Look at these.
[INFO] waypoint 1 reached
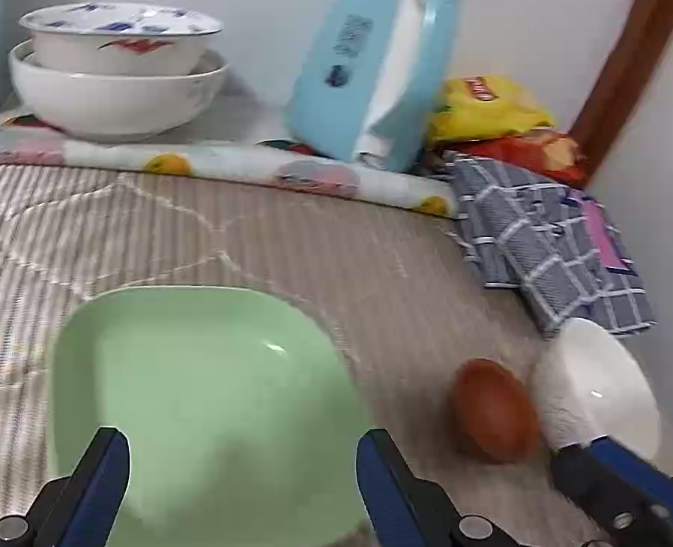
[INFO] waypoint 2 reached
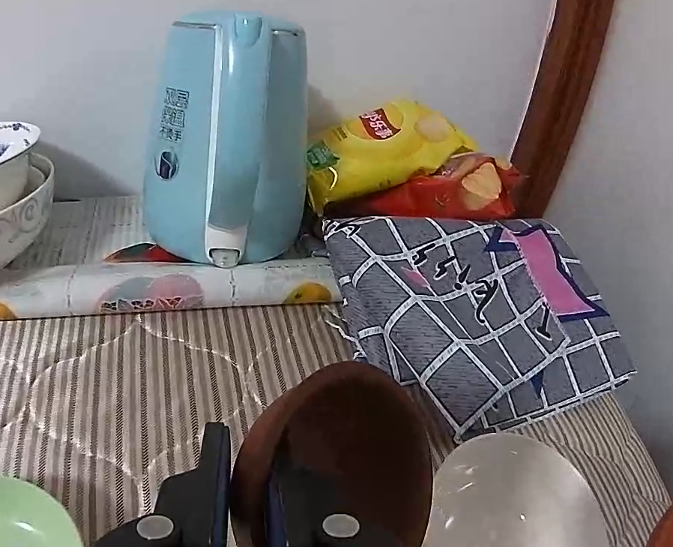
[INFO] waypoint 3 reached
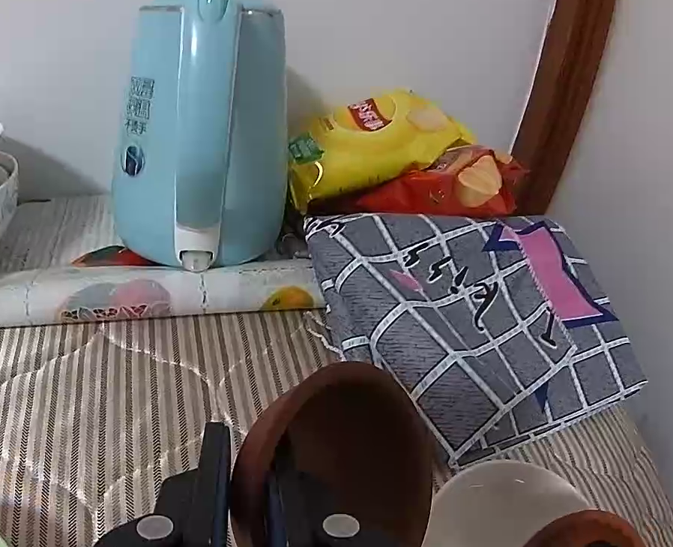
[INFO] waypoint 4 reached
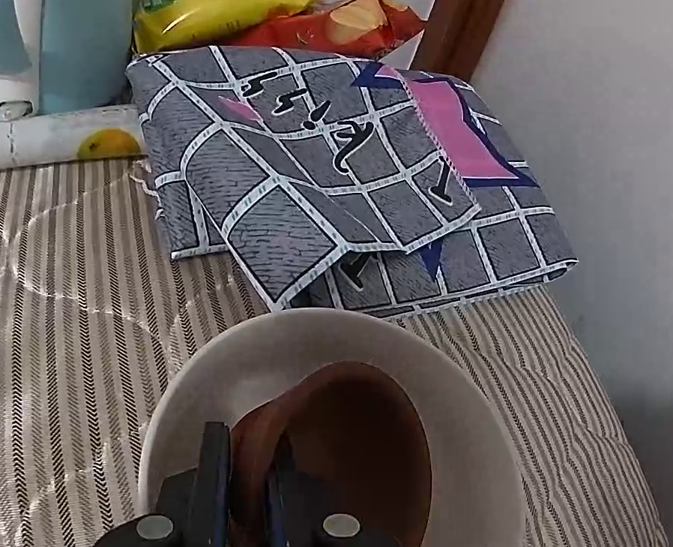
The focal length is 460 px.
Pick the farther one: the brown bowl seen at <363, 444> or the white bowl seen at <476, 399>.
the white bowl

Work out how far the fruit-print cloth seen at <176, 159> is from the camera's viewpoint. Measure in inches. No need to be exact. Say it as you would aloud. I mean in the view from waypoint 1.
thirteen inches

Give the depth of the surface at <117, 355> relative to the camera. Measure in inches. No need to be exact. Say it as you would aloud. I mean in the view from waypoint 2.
eleven inches

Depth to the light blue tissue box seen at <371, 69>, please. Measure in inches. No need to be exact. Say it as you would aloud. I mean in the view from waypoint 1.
fifteen inches

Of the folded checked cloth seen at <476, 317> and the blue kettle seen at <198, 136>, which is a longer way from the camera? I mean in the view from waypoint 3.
the folded checked cloth

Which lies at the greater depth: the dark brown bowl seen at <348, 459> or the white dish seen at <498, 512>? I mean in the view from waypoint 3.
the white dish

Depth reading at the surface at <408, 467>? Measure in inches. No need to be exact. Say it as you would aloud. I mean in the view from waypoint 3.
five inches

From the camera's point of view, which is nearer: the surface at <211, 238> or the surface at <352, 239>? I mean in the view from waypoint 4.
the surface at <352, 239>

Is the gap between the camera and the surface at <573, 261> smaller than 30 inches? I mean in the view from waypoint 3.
yes

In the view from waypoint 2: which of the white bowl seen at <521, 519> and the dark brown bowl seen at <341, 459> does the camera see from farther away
the white bowl

